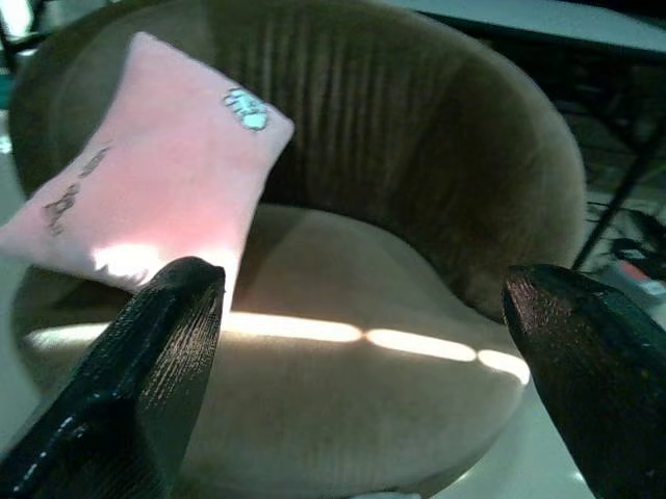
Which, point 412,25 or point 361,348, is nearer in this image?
point 361,348

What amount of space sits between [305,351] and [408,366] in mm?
140

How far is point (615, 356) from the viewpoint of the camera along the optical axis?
0.066 m

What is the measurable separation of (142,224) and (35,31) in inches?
35.58

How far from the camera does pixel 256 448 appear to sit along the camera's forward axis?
473 mm

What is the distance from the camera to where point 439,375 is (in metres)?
0.569

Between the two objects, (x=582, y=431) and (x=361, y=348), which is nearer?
(x=582, y=431)

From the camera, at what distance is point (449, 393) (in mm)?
556

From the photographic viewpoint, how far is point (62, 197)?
1.578 feet

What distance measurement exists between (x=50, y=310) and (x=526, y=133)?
28.37 inches

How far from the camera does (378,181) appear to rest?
0.797 meters

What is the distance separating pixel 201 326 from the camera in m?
0.084

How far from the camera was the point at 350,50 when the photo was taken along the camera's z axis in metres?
0.752

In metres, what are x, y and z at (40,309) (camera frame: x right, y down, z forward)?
(-0.397, 0.086, 0.569)

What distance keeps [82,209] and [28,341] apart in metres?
0.203

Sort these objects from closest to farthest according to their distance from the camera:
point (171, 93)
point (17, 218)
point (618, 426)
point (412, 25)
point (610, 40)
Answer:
1. point (618, 426)
2. point (17, 218)
3. point (171, 93)
4. point (412, 25)
5. point (610, 40)

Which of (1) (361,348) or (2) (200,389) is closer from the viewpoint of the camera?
(2) (200,389)

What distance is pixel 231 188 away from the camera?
0.577 m

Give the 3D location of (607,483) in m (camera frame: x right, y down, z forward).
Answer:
(0.046, 0.040, 0.070)

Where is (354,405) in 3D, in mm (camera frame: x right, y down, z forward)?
(26, 195, 512)

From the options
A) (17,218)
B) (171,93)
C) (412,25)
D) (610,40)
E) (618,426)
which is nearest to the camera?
(618,426)

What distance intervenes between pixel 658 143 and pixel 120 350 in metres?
1.301

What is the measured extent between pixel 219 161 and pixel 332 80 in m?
0.305
